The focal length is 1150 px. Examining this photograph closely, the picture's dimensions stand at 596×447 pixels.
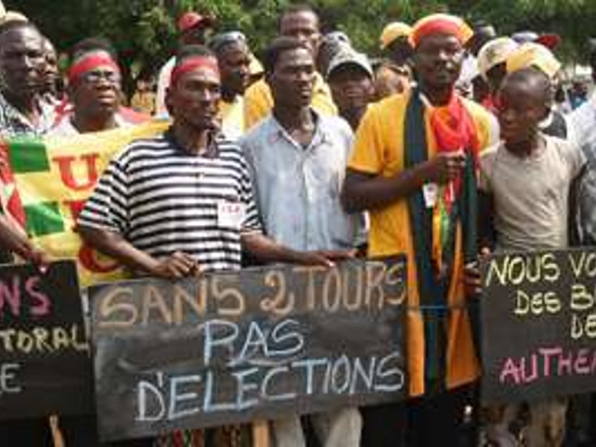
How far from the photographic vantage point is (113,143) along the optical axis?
4891 millimetres

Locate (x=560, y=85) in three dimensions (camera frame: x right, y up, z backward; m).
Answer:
(1.89, 0.99, -8.24)

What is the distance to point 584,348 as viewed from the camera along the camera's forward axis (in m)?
4.99

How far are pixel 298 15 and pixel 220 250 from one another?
10.9 ft

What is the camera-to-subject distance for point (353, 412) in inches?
189

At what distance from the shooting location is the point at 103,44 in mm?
5745

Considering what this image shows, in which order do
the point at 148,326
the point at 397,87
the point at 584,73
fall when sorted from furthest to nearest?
the point at 584,73, the point at 397,87, the point at 148,326

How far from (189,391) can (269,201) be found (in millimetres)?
873

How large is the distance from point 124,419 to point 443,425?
1467mm

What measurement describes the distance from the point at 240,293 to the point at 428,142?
1.01 m

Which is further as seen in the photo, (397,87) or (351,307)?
(397,87)

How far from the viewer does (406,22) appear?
2026cm

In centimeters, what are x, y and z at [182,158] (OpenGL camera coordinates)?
(-45, 25, -443)

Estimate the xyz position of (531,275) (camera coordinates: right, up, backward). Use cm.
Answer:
(98, -22, -480)

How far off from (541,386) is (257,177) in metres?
1.51

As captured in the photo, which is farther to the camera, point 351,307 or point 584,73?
point 584,73

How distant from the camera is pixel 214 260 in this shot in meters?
4.48

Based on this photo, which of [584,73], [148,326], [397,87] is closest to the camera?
[148,326]

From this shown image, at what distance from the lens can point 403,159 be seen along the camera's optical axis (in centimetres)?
471

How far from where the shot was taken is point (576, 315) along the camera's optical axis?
4.95m

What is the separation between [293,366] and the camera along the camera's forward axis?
4.61m

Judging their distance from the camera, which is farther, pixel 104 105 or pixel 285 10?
pixel 285 10

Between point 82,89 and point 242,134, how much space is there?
0.76 meters
